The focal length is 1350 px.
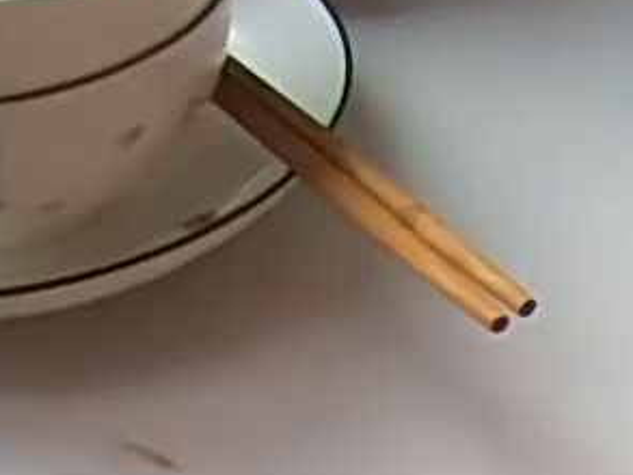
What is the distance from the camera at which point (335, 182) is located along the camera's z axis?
32.3 centimetres

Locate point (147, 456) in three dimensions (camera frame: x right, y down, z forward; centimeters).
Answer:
(-3.9, 5.1, 31.2)

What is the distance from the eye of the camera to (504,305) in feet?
0.938

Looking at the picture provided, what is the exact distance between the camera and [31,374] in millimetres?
330

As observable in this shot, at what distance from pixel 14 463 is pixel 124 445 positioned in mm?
26

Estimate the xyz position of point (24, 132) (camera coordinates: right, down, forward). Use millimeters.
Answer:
(-65, -23, 296)

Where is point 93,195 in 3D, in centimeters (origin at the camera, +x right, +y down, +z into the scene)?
(-5.3, -1.0, 31.9)

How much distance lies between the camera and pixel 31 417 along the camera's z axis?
320 mm

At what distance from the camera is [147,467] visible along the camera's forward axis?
12.22 inches

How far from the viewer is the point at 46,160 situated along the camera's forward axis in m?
0.305

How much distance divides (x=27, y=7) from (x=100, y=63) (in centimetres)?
3.2

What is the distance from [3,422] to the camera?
1.046ft

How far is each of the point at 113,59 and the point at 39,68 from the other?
0.070 ft

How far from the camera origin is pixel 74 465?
312 mm

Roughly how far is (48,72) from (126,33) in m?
0.022

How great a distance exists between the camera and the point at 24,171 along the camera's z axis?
12.02 inches

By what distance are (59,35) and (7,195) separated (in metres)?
0.046
